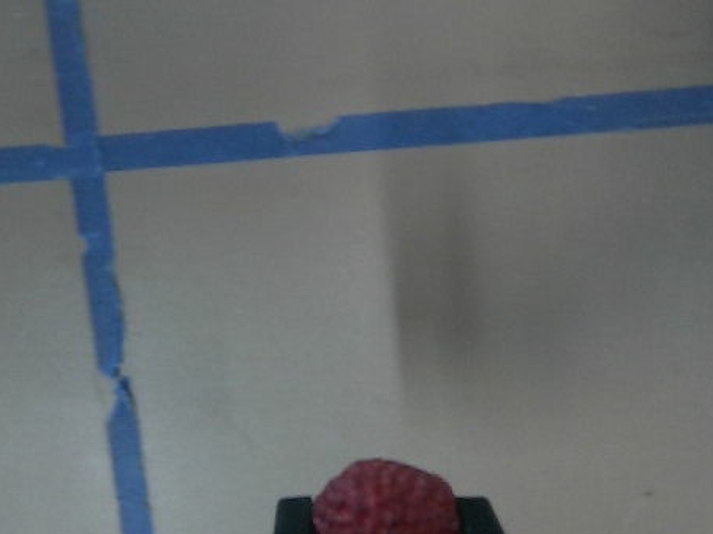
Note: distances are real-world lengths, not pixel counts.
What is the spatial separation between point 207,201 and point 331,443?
7.8 centimetres

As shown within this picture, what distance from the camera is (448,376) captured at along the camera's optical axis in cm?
21.0

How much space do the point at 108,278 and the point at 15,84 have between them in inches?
2.30

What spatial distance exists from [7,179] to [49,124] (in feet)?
0.066

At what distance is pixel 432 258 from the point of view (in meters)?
0.204

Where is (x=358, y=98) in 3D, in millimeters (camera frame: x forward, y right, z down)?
(197, 0, -45)

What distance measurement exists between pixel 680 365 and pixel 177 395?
143 millimetres

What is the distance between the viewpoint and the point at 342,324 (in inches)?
8.16

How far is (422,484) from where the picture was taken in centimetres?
14.6

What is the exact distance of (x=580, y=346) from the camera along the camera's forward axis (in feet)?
0.683

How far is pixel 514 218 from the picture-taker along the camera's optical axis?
20.2 centimetres

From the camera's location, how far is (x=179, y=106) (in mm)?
198

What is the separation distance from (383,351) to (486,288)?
3.4 centimetres

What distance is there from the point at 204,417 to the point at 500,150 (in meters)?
0.113

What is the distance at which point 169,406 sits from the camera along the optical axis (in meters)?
0.212

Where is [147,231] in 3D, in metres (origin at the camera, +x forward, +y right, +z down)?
(0.203, -0.058, -0.010)

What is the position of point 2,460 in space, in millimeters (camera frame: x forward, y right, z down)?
(215, -106, 58)

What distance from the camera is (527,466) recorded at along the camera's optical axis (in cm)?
21.4
